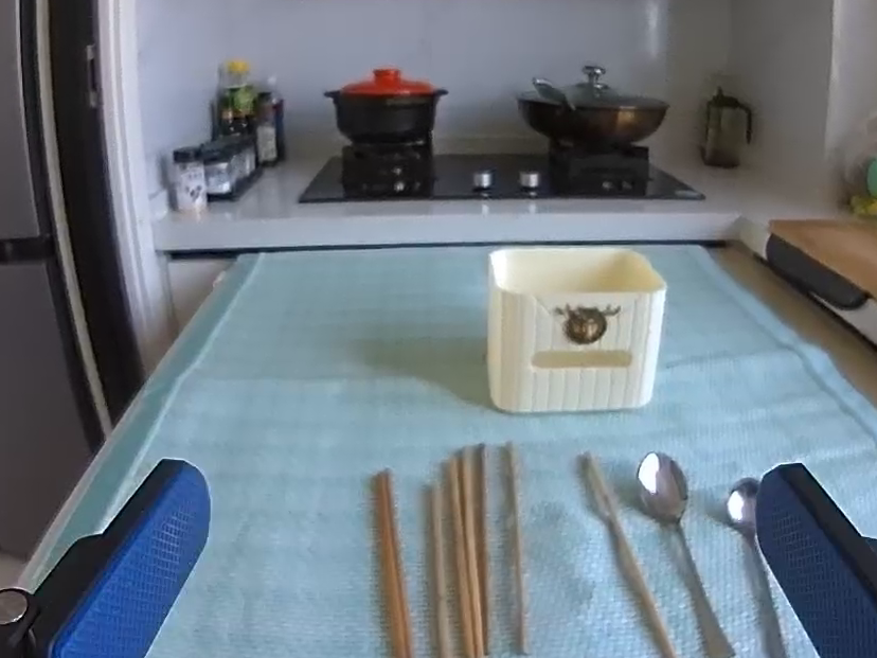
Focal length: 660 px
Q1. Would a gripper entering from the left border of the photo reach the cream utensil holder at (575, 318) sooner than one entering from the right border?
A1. no

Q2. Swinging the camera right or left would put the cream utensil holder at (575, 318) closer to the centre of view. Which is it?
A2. right

